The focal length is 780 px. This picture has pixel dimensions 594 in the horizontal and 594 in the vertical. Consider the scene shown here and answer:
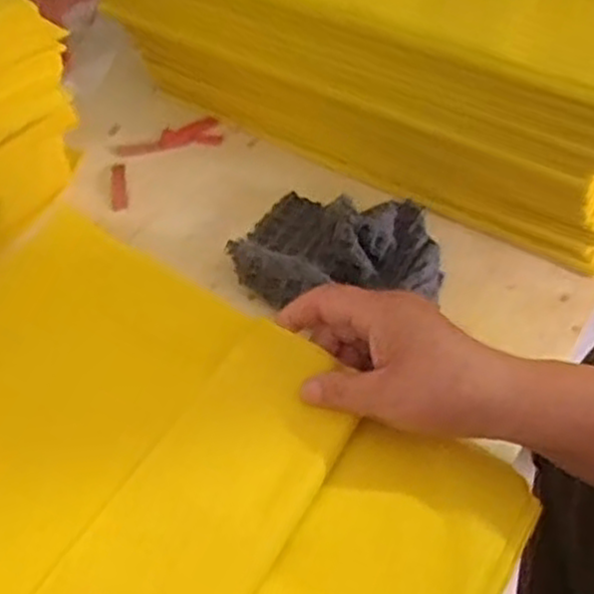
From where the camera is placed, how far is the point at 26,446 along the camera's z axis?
39.3 cm

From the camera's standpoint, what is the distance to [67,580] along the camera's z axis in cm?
35.5

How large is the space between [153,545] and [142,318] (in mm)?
129

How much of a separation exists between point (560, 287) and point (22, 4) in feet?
1.23

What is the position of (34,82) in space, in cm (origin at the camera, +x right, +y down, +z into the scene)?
(-15.8, -13.0, 48.5)

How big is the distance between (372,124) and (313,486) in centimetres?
24.5

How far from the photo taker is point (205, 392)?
411 millimetres

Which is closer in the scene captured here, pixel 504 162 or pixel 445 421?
pixel 445 421

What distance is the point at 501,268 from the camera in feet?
1.72

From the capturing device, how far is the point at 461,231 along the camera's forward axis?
53.5 cm

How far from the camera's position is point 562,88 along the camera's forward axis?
42.1cm

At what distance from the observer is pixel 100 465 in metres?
0.39

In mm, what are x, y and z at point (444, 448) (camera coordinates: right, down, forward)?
(77, 80, 399)

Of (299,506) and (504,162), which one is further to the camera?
(504,162)

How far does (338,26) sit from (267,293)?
16.5 cm

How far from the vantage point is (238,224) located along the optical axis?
1.751 ft

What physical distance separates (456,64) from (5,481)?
0.32 metres

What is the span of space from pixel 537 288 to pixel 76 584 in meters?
0.33

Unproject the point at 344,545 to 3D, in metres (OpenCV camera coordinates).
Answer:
(0.024, 0.120, 0.371)

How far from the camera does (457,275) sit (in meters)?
0.52
